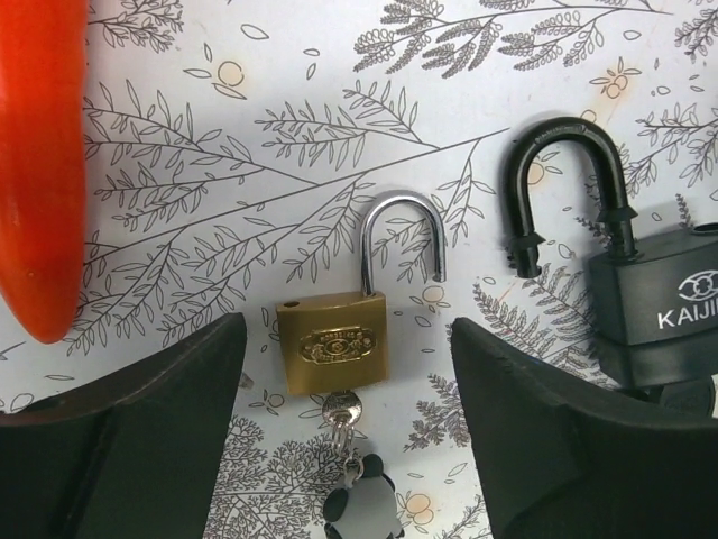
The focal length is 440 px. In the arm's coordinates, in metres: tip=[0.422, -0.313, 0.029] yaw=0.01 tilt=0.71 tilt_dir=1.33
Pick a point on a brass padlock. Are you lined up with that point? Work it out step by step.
Brass padlock: at (332, 334)
Where the gripper would land, going straight down: (346, 326)
Offset right in the image ~ -0.006 m
Offset up in the image ~ 0.000 m
Image right, in the arm's axes = (cos(yaw), sin(yaw)) = (cos(0.01), sin(0.01)) = (1.000, 0.010)
Image up, in the arm's axes = (-sin(yaw), cos(yaw)) = (-0.010, 1.000)
Move = offset right * image right + offset up * image up = -0.006 * (1.000, 0.010) + 0.000 * (-0.010, 1.000) = (-0.006, 0.000) m
Goal = tip + move = (0.422, -0.313) + (-0.006, 0.000) = (0.416, -0.313) m
Distance to move = sqrt((-0.006)**2 + 0.000**2) = 0.006 m
Lined up (within 0.02 m)? 0.006 < 0.02, so yes
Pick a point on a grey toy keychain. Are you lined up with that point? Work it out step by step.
Grey toy keychain: at (360, 508)
Where the gripper would land, going straight down: (346, 326)
Offset right in the image ~ 0.004 m
Offset up in the image ~ -0.065 m
Image right, in the arm's axes = (cos(yaw), sin(yaw)) = (cos(0.01), sin(0.01)) = (1.000, 0.010)
Image up, in the arm's axes = (-sin(yaw), cos(yaw)) = (-0.010, 1.000)
Move = offset right * image right + offset up * image up = 0.004 * (1.000, 0.010) + (-0.065) * (-0.010, 1.000) = (0.005, -0.065) m
Goal = tip + move = (0.422, -0.313) + (0.005, -0.065) = (0.427, -0.378) m
Distance to move = sqrt(0.005**2 + (-0.065)**2) = 0.065 m
Lined up (within 0.02 m)? 0.065 >= 0.02, so no
